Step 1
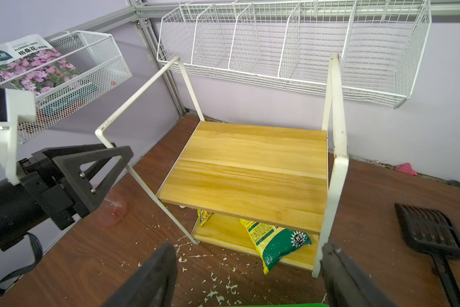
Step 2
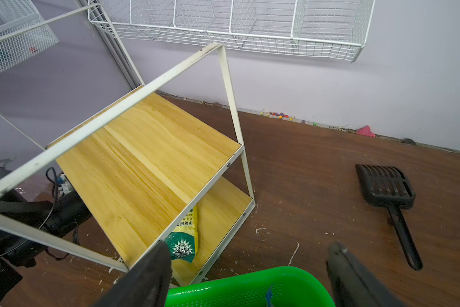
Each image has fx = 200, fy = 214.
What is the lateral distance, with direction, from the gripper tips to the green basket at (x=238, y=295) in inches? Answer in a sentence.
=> Centering the tool tip on the green basket at (x=238, y=295) calls for a sideways translation of 0.6 inches to the left.
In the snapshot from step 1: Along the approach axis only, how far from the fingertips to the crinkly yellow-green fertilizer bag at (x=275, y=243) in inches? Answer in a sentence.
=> The axial distance from the jaws to the crinkly yellow-green fertilizer bag at (x=275, y=243) is 8.7 inches.
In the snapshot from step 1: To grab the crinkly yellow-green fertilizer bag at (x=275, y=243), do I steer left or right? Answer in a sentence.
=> Aligning the TCP with the crinkly yellow-green fertilizer bag at (x=275, y=243) requires a shift to the right.
